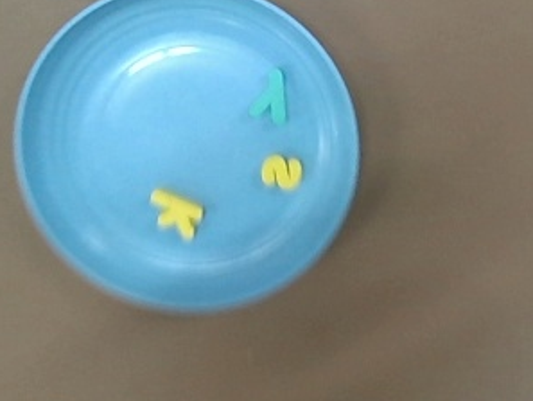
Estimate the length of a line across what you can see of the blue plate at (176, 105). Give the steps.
True span ≈ 19.9 cm
Opposite edges: (15, 146), (358, 146)
Span in pixels = 358 − 15 = 343 px
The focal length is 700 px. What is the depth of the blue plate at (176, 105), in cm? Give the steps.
Distance = focal length × true span ÷ span in pixels = 700 × 19.9 ÷ 343 = 40.6 cm
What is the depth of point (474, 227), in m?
0.47
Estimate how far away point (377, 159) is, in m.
0.45
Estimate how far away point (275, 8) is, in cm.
39.7
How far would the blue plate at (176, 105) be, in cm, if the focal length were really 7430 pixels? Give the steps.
Distance = focal length × true span ÷ span in pixels = 7430 × 19.9 ÷ 343 = 431.1 cm
